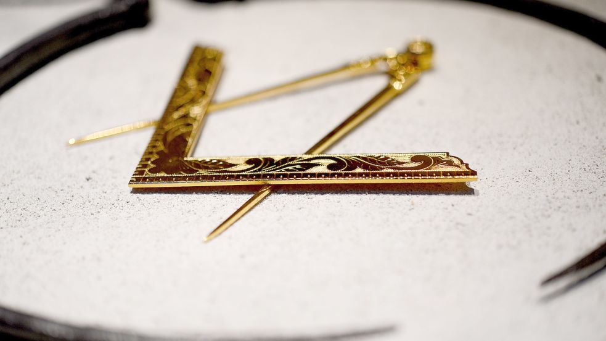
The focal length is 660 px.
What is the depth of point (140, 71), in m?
0.23
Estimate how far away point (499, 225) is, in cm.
16.1
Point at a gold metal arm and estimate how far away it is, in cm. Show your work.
Pixel: (257, 95)
Edges: (67, 142), (385, 63)
Size in the image = sqrt((385 - 67)^2 + (142 - 63)^2) = 328 px
Real size ≈ 10.5 cm
Distance = focal length * real size / size in the image = 660 * 10.5 / 328 = 21.1 cm
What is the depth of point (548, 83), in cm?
20.7
